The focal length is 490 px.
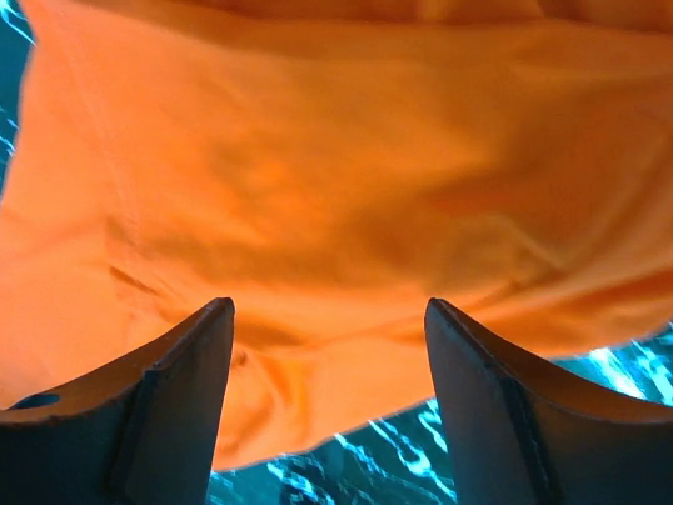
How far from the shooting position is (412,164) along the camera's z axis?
0.527 feet

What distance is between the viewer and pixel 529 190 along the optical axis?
0.156m

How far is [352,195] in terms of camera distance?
0.176 m

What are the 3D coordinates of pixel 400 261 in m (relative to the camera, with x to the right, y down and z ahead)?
(0.024, 0.004, 0.185)

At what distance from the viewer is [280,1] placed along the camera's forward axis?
14.1 cm

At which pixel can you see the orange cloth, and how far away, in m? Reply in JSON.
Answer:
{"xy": [342, 168], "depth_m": 0.169}

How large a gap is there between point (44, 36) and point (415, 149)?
0.133 meters

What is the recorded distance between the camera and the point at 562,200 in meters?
0.154

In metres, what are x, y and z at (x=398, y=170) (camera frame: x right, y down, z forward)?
(0.021, -0.027, 0.164)

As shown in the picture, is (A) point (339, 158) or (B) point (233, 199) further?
(B) point (233, 199)

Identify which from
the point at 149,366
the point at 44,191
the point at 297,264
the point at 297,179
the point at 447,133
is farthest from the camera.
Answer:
the point at 44,191

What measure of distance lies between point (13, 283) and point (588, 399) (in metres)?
0.323

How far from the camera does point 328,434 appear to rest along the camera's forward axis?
292 mm

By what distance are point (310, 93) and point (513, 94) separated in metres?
0.060

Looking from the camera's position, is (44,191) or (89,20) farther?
(44,191)

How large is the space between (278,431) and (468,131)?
232 millimetres

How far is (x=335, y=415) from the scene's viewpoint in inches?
10.85

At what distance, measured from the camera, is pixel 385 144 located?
15.8 centimetres
